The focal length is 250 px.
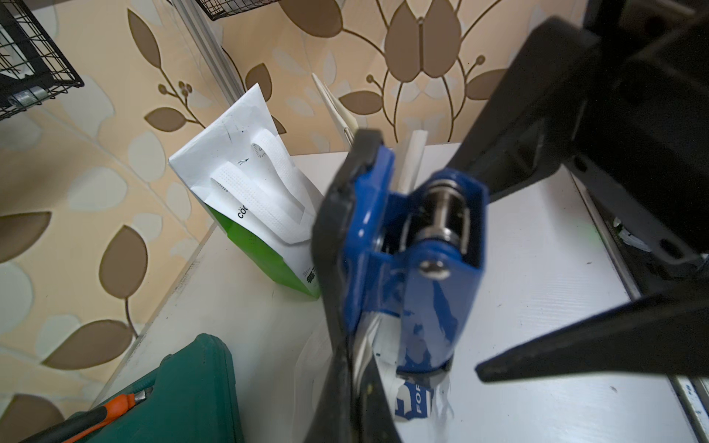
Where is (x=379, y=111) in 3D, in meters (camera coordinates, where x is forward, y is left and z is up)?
(0.624, -0.064, 0.258)

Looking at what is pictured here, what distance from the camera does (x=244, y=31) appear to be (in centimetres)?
55.6

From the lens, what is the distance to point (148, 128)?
46.4cm

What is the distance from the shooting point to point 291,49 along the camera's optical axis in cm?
56.4

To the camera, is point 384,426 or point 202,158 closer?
point 384,426

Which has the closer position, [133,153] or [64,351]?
[64,351]

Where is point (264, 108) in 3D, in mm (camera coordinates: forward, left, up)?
(281, 101, 119)

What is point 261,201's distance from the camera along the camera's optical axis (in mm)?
280

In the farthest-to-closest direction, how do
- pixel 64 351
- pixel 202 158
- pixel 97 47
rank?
pixel 97 47
pixel 64 351
pixel 202 158

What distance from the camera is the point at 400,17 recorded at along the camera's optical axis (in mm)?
483

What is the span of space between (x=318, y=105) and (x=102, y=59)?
0.402 metres

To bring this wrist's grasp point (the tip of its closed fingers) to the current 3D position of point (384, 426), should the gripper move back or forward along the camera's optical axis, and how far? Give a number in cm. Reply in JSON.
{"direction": "back", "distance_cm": 3.5}

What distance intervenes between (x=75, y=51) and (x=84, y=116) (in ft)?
0.282

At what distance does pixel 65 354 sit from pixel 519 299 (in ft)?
2.109

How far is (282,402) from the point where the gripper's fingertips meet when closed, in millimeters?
289

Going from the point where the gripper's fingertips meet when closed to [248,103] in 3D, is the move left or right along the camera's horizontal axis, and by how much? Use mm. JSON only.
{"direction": "left", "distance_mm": 110}

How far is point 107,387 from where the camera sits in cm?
39.1

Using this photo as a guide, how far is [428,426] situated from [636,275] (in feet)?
1.015

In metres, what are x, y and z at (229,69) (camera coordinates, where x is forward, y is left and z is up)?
(0.617, 0.310, 0.353)

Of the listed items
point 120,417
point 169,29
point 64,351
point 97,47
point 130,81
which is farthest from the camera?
point 169,29

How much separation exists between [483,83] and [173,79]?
652 millimetres

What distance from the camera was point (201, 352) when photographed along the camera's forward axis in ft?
1.048

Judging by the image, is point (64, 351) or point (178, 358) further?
point (64, 351)

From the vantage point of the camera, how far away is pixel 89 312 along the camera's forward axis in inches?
15.07

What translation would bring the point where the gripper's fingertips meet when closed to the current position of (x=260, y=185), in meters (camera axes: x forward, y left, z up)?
(0.196, 0.110, 0.089)

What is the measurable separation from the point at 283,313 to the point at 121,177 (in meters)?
0.353

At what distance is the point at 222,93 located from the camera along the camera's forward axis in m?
0.628
